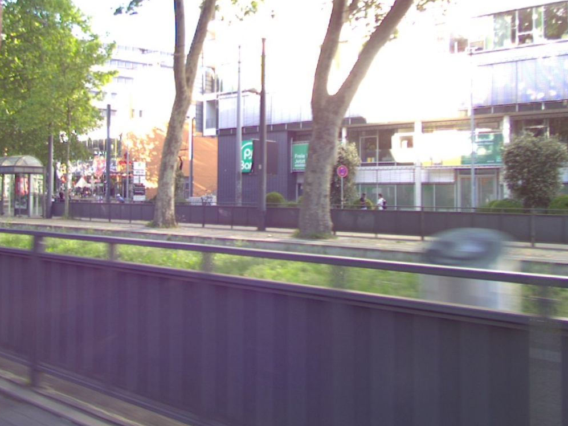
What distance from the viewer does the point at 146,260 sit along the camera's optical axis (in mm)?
12026

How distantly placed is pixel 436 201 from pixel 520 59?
10379mm

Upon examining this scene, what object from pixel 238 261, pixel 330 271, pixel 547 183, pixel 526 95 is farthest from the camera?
pixel 526 95

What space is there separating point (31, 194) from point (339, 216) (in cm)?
1688

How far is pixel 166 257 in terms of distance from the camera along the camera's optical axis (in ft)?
39.8

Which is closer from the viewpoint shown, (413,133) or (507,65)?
(507,65)

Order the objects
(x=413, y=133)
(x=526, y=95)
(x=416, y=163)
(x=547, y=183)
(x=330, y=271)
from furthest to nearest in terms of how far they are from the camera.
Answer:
(x=413, y=133) > (x=416, y=163) > (x=526, y=95) > (x=547, y=183) > (x=330, y=271)

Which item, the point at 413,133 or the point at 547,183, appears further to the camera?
the point at 413,133

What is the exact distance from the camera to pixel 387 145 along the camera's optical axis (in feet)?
162

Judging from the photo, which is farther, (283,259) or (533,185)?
(533,185)

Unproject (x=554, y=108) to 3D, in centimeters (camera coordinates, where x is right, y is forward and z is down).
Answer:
(1568, 3604, -606)

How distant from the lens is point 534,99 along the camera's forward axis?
36.5 m

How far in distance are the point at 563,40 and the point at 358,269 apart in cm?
3021

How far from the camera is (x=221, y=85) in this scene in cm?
4931

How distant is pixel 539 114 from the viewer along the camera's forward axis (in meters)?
37.7

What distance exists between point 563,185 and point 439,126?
12842mm

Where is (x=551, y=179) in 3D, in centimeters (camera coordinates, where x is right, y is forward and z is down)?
(1252, 2932, -164)

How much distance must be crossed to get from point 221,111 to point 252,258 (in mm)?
37391

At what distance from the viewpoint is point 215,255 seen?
13.6 metres

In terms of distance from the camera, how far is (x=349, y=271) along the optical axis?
37.5ft

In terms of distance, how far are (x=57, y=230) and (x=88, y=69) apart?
29.0ft

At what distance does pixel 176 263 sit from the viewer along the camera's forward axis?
11739mm

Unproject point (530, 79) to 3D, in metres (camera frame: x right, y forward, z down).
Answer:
(14.66, 36.58, -7.92)
